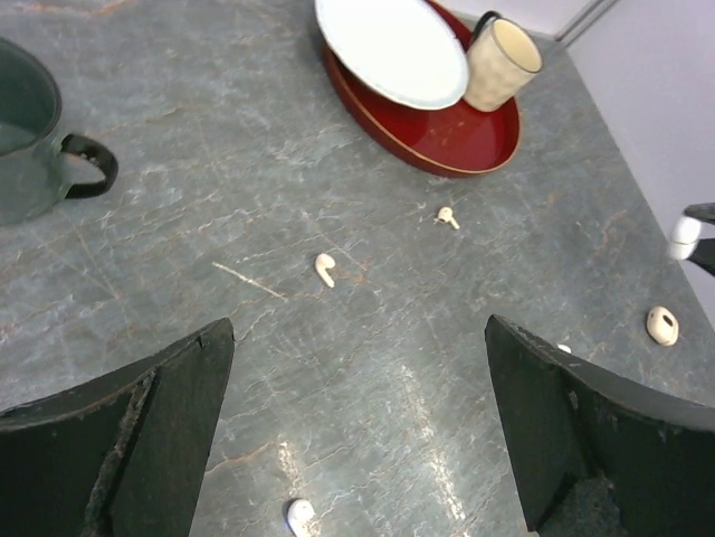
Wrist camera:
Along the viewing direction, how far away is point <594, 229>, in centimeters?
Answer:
Close to 65.1 cm.
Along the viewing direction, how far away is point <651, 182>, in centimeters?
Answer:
Close to 78.5 cm.
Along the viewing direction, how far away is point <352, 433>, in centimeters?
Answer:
Close to 36.1 cm.
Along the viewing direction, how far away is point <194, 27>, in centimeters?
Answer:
Close to 44.1 cm.
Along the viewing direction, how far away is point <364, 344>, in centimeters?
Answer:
Close to 39.8 cm.
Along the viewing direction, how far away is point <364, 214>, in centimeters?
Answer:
Close to 45.4 cm.
